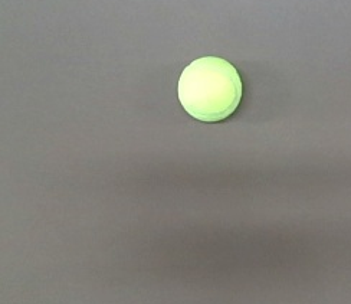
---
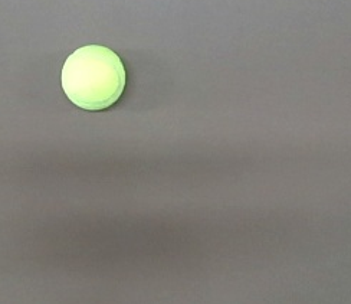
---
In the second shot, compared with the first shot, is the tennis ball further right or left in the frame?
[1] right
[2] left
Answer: [2] left
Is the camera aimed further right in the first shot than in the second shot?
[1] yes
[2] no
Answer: [2] no
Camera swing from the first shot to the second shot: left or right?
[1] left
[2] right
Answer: [2] right
